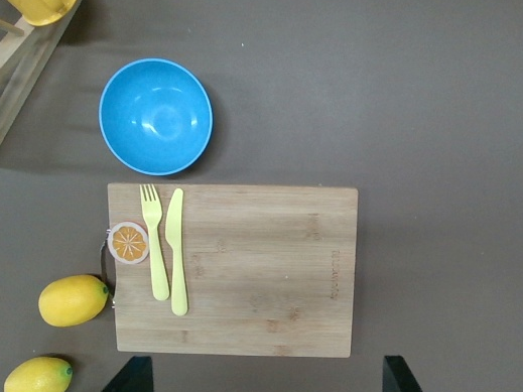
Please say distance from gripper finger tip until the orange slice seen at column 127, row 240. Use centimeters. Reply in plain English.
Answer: Distance from the claw tips to the orange slice seen at column 127, row 240 is estimated at 41.3 cm.
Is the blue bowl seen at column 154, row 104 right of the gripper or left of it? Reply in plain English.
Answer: To bring the tool in line with the blue bowl seen at column 154, row 104, nudge it left.
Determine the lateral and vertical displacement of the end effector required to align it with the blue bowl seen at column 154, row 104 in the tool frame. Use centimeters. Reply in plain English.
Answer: To center the blue bowl seen at column 154, row 104 on the tool axis, the gripper moves 16.6 cm to the left and 17.5 cm up.
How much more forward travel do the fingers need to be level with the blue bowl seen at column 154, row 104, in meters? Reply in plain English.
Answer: The gripper's remaining advance to be level with the blue bowl seen at column 154, row 104 is 0.345 m.
